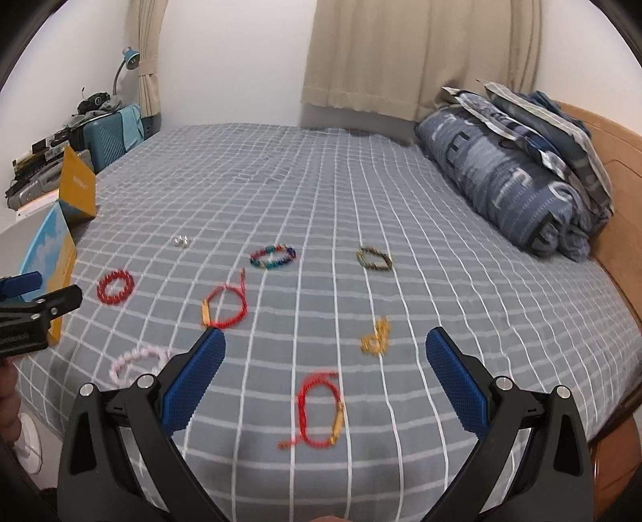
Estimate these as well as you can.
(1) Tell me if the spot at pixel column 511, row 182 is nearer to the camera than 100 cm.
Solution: Yes.
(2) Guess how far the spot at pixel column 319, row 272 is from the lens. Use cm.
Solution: Somewhere near 36.6 cm.
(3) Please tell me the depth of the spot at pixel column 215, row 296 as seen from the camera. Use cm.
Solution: Roughly 30.0 cm from the viewpoint.
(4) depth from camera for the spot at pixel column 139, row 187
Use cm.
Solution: I'd estimate 57.3 cm.
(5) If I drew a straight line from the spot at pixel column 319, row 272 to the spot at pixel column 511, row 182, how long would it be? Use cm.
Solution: About 57.8 cm.
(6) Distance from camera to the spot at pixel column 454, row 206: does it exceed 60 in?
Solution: No.
